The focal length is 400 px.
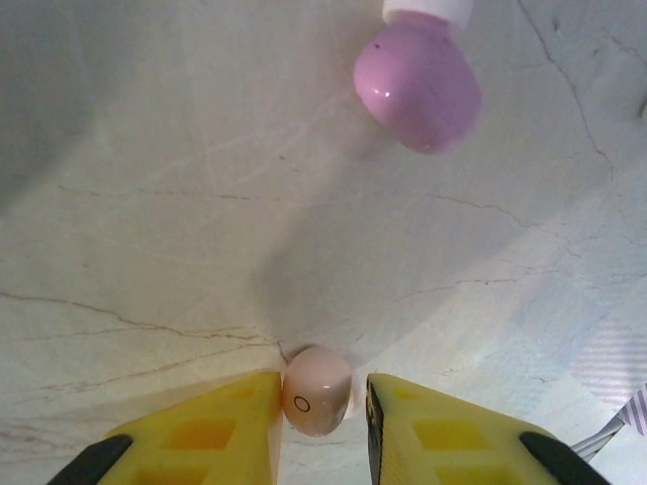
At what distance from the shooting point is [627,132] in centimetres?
10.9

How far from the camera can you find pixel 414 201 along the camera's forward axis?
0.084 metres

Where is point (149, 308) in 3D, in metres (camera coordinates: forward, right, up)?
(0.067, -0.029, -0.011)

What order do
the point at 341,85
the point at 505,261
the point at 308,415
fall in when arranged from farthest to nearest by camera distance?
the point at 505,261
the point at 308,415
the point at 341,85

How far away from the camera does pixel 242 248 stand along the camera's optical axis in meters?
0.070

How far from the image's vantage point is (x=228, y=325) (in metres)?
0.078

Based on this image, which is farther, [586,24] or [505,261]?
[505,261]

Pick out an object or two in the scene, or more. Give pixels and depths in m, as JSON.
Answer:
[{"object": "purple earbud", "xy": [417, 79], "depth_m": 0.052}]

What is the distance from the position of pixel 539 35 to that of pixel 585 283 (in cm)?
11.6

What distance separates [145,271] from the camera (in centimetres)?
6.3

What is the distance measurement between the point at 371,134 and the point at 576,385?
0.249 metres

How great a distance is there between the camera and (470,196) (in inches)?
3.60

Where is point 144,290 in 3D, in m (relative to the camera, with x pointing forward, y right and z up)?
(0.065, -0.029, -0.008)

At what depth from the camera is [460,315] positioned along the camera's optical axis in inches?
4.74

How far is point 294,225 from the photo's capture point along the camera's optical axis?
72mm

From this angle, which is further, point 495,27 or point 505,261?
point 505,261

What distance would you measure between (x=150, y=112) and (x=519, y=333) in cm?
14.9

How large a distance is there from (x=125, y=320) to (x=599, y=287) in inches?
7.12
